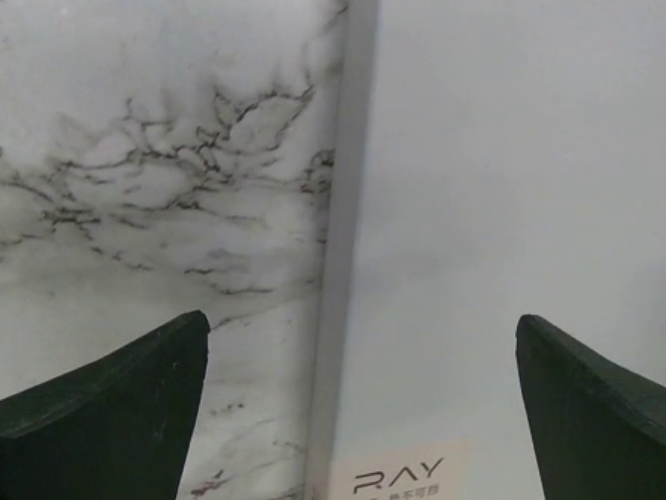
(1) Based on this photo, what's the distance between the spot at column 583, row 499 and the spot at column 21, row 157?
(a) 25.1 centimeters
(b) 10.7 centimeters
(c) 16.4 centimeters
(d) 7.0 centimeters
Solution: c
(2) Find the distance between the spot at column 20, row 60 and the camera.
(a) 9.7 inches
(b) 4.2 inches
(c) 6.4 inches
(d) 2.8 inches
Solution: c
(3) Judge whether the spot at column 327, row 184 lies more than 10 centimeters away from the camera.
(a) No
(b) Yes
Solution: b
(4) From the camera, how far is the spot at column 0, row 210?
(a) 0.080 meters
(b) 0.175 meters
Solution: b
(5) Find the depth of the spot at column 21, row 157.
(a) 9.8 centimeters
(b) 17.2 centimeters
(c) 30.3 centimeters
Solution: b
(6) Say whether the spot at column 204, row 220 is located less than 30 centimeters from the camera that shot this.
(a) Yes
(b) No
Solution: a
